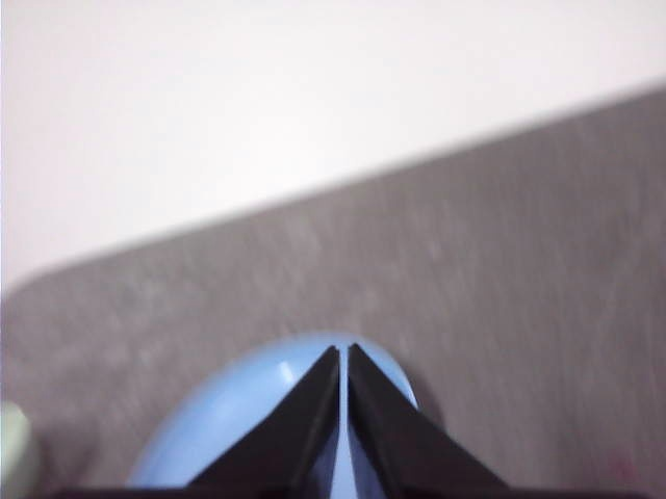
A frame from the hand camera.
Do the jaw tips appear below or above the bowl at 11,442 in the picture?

above

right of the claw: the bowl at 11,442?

no

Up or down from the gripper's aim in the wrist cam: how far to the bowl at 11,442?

down by 0.20 meters

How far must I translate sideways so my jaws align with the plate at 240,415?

left by 0.08 meters

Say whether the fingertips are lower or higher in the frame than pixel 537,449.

higher

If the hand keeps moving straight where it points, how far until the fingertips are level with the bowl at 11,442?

around 0.18 meters

